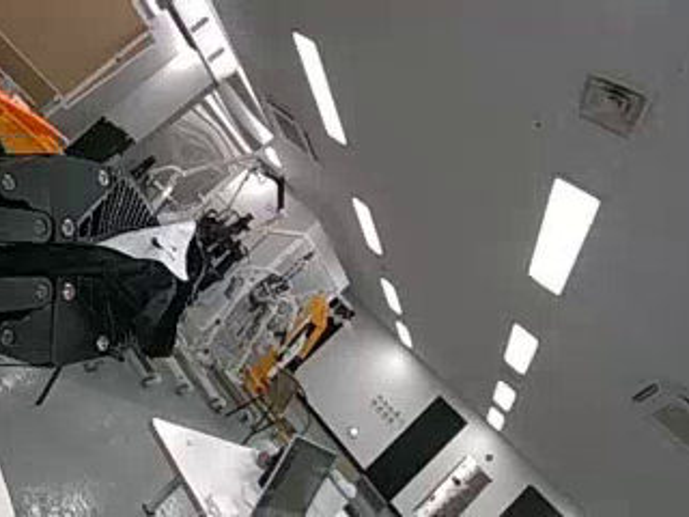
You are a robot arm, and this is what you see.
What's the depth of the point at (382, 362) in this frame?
8.15 m

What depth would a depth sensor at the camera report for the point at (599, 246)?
2.93 m

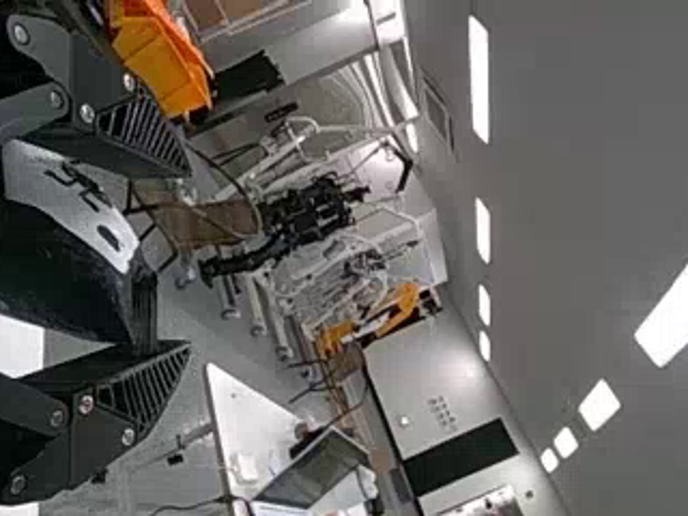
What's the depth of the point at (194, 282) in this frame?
3.30 m

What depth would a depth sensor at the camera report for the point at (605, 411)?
4.44 m

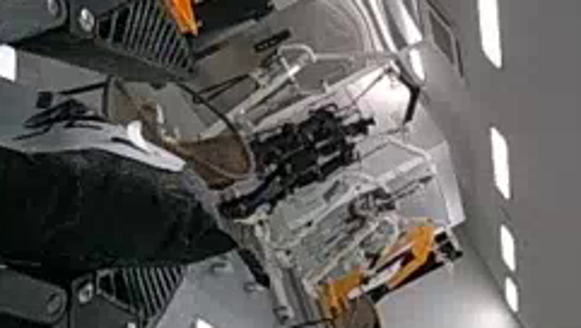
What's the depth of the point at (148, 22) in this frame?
0.17 m

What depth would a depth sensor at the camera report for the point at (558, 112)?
3.84 m

